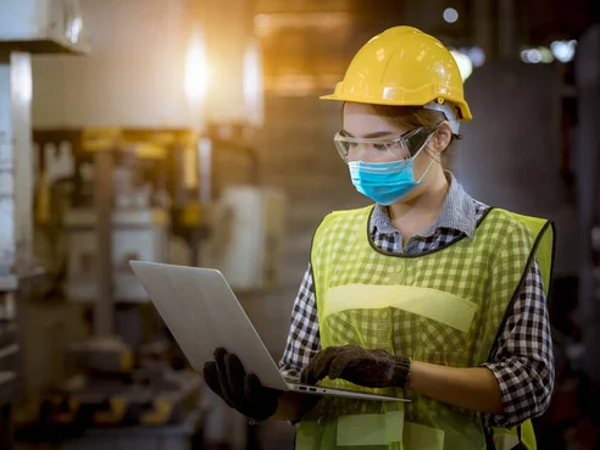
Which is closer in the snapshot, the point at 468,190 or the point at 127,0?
the point at 127,0

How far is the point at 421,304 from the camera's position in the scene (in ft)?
7.48

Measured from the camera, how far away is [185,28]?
6.02 meters

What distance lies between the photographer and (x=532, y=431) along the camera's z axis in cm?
243

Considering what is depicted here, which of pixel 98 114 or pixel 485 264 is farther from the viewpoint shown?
pixel 98 114

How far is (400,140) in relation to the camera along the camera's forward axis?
2.34 m

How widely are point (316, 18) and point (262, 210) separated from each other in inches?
303

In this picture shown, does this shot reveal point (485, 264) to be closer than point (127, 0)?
Yes

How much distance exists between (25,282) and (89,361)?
223 cm

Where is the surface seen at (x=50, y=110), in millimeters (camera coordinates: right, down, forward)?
(-1778, -817, 6026)

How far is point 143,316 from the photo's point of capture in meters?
7.64

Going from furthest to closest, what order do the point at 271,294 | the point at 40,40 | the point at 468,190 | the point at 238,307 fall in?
the point at 271,294 → the point at 468,190 → the point at 40,40 → the point at 238,307

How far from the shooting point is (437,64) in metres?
2.39

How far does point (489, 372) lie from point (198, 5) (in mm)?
5323

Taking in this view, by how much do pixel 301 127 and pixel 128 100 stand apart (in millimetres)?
6079

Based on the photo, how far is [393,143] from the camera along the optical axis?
2343 mm

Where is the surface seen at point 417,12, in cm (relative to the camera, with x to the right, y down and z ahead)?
(177, -319, 1275)

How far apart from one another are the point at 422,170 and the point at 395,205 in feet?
0.50

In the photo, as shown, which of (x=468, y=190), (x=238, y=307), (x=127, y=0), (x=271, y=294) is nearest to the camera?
(x=238, y=307)

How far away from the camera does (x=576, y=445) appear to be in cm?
568

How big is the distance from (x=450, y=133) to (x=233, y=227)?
5.92 meters

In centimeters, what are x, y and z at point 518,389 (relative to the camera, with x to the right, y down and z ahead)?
(55, 42, 214)

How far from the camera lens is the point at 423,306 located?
2.28 meters
